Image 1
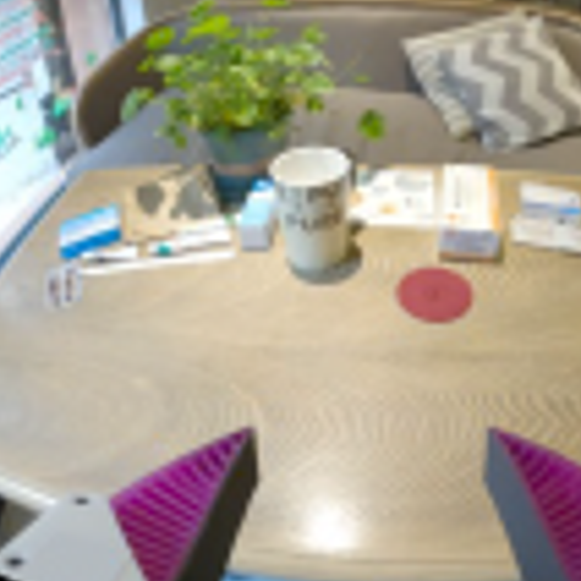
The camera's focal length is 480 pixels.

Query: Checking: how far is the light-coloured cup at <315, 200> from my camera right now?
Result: Looks like 51.6 centimeters.
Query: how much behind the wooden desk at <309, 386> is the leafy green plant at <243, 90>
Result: The leafy green plant at <243, 90> is farther by 13.2 centimeters.
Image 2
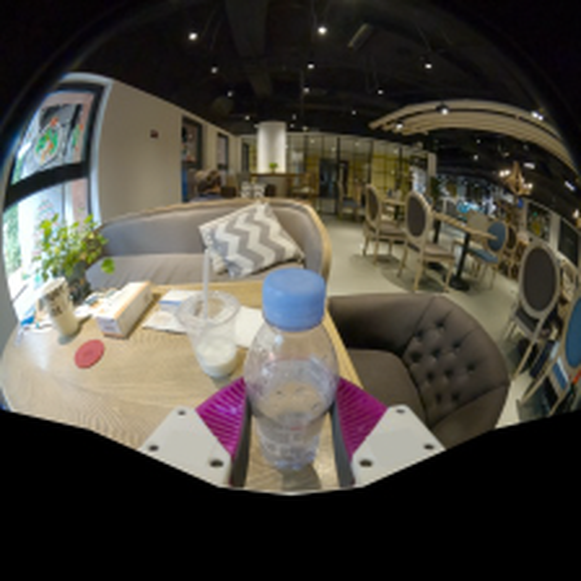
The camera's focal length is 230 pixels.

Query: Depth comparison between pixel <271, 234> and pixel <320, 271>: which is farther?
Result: Pixel <271, 234> is more distant.
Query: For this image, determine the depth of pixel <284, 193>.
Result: Its depth is about 451.6 centimeters.
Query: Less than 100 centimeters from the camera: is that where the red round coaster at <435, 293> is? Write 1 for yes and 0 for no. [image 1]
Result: 1
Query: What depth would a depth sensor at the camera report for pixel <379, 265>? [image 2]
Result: It's 275.0 centimeters away.
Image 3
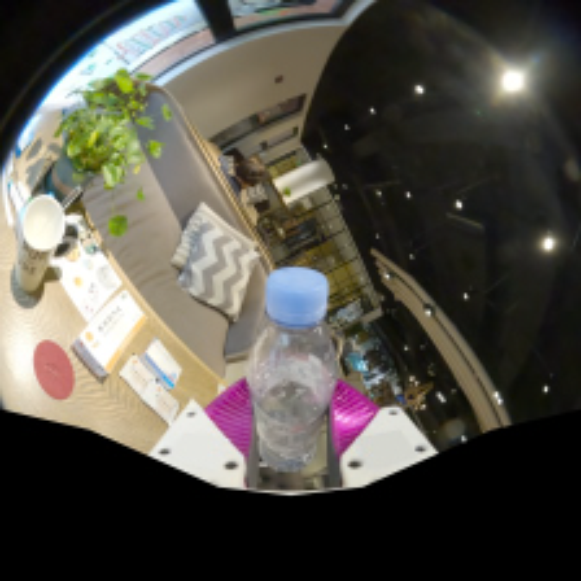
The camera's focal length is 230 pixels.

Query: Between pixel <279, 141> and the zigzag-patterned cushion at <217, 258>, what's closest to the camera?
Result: It looks like the zigzag-patterned cushion at <217, 258> is nearer.
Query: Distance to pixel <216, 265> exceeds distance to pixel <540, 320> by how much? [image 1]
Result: Close to 13.7 centimeters.
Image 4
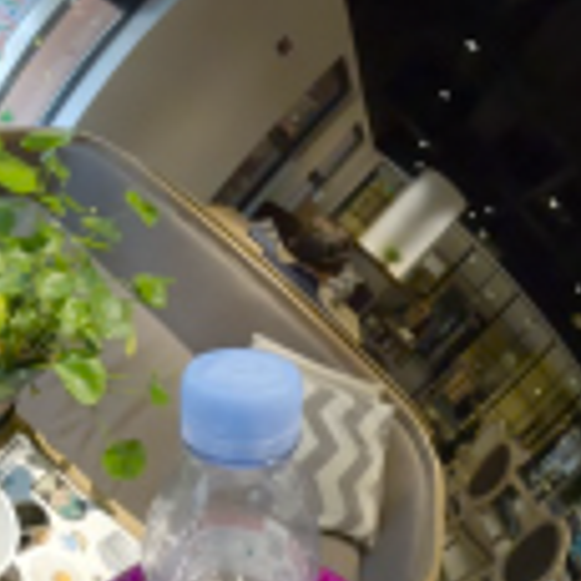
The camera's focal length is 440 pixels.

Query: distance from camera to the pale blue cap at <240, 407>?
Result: Roughly 8.9 centimeters from the viewpoint.
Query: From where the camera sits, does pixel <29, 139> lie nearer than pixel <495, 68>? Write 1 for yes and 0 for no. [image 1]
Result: 0
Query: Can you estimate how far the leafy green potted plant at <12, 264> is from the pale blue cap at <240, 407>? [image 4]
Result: Roughly 30.0 centimeters in a straight line.
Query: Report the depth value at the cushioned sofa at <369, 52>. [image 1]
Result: Approximately 145.9 centimeters.
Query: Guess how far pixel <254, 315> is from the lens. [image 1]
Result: Pixel <254, 315> sits about 55.4 centimeters away.
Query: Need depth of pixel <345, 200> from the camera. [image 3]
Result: That's 560.1 centimeters.
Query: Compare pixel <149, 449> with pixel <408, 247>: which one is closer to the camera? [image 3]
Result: Pixel <149, 449> is closer.
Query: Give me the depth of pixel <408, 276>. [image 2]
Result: The depth is 247.8 centimeters.
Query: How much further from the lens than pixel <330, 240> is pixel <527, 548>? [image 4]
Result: Approximately 26.3 centimeters.
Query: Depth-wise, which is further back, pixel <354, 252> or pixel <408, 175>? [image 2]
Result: Pixel <408, 175> is deeper.
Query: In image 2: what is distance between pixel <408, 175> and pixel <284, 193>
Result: Around 388.7 centimeters.
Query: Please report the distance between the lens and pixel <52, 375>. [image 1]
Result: 51.8 centimeters or so.
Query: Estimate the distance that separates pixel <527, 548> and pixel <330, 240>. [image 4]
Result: That's roughly 194.0 centimeters.
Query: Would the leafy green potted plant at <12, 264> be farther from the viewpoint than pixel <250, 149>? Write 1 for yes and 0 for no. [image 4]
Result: 0
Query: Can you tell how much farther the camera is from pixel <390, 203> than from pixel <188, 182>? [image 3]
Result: by 271.8 centimeters
